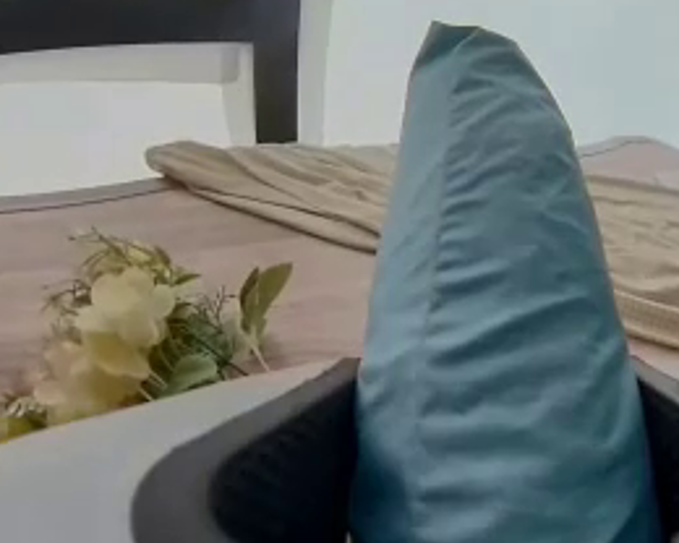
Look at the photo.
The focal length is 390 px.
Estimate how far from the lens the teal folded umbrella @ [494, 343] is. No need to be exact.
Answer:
approximately 0.08 metres
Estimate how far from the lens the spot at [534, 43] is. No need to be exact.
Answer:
approximately 0.76 metres
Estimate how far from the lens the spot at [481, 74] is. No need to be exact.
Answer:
approximately 0.11 metres
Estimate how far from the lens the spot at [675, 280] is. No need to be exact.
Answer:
approximately 0.28 metres
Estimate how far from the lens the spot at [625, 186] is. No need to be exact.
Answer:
approximately 0.43 metres
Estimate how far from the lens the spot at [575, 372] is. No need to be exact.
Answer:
approximately 0.08 metres
